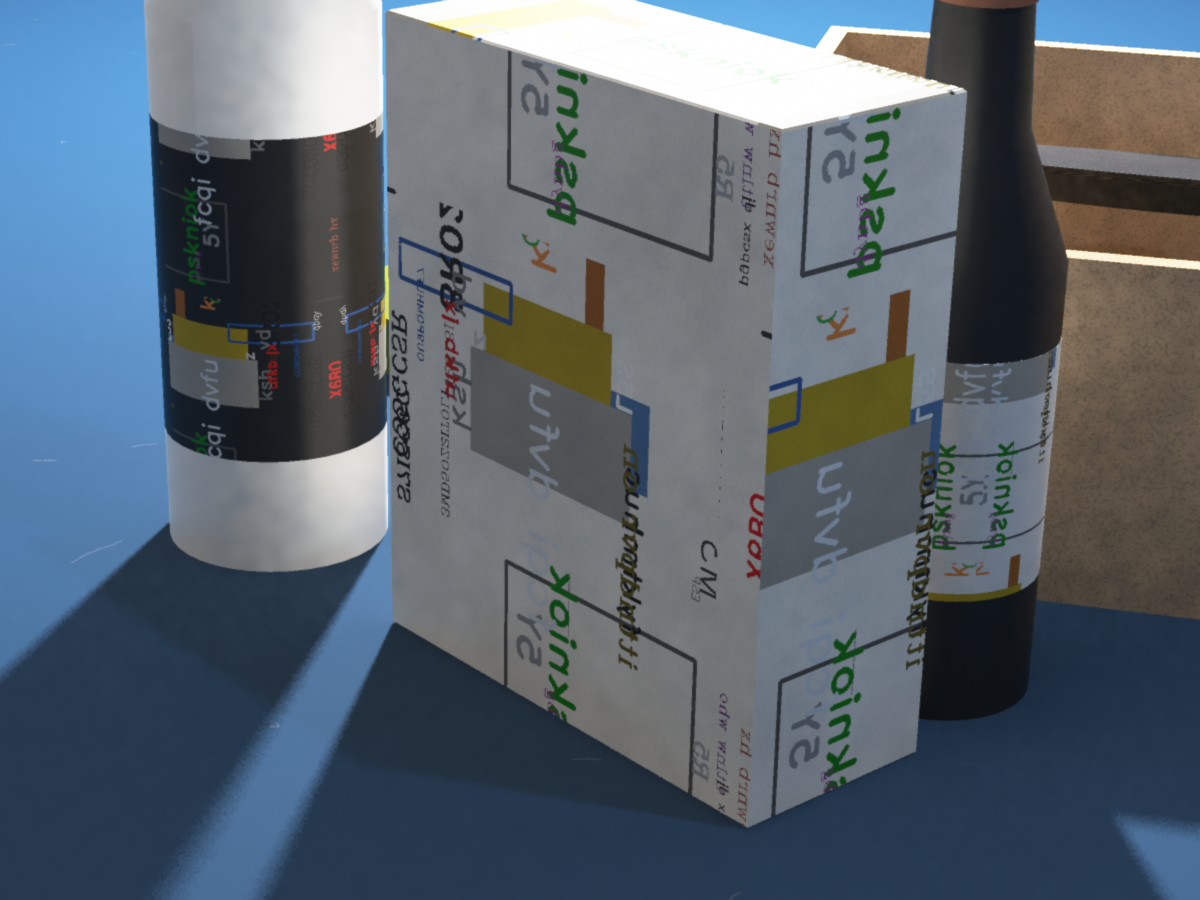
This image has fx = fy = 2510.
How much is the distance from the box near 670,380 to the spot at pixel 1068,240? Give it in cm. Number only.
45.8
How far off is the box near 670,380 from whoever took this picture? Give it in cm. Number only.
67.6
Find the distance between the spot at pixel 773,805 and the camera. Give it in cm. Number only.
70.1
